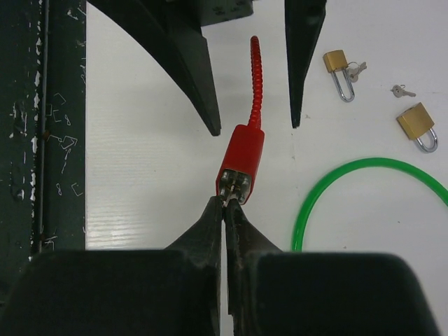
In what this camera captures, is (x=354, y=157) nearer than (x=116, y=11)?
No

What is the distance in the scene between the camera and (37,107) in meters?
0.277

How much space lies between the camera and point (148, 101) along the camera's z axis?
0.307 meters

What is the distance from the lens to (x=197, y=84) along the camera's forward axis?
16.8 centimetres

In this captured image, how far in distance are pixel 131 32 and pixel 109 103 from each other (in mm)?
182

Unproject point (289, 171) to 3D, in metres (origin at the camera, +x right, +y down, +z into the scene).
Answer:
(0.077, 0.000, 0.337)

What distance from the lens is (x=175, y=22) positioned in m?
0.144

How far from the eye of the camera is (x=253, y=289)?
0.036 metres

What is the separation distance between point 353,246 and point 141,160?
275mm

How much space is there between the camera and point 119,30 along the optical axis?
0.314 metres

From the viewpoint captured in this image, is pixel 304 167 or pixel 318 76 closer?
pixel 304 167

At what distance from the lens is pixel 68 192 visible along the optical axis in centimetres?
28.4

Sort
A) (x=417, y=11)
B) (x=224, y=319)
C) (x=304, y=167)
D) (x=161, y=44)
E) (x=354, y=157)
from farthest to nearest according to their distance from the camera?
(x=417, y=11) → (x=354, y=157) → (x=304, y=167) → (x=161, y=44) → (x=224, y=319)

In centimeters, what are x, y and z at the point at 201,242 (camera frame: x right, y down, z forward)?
(-0.8, 2.2, 8.6)

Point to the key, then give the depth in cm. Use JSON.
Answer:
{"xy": [230, 197], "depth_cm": 14.3}

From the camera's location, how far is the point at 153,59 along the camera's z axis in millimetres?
317

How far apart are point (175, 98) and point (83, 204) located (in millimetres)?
152

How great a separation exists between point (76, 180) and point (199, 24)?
0.206 metres
